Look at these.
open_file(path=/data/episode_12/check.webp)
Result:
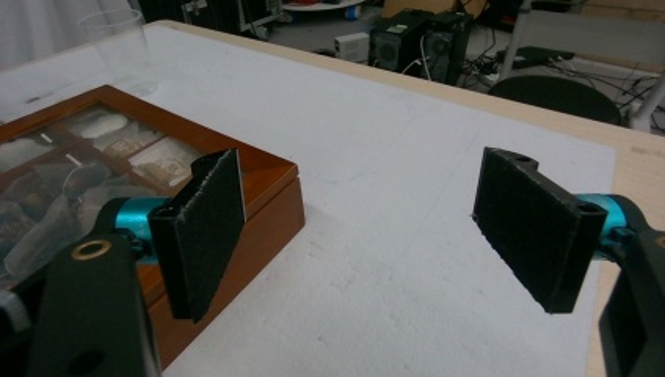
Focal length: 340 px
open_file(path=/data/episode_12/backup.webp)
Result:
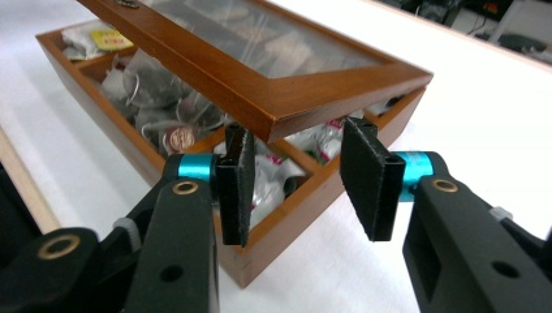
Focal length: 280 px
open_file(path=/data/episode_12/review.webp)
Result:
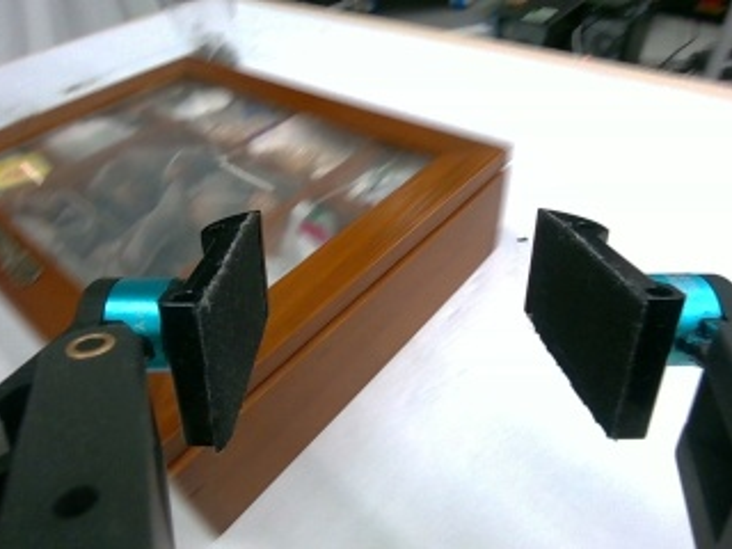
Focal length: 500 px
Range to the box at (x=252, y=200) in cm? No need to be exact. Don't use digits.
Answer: Twenty-three centimetres
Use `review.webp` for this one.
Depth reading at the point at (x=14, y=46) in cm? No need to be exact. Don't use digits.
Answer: One hundred fifty-two centimetres
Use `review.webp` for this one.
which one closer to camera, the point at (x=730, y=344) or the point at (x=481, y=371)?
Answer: The point at (x=730, y=344)
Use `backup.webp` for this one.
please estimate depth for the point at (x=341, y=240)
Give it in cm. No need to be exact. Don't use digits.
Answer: Nineteen centimetres
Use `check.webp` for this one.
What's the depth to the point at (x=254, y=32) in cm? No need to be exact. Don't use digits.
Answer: Two hundred thirty-nine centimetres
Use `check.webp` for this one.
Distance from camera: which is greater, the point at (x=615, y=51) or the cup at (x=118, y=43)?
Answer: The point at (x=615, y=51)
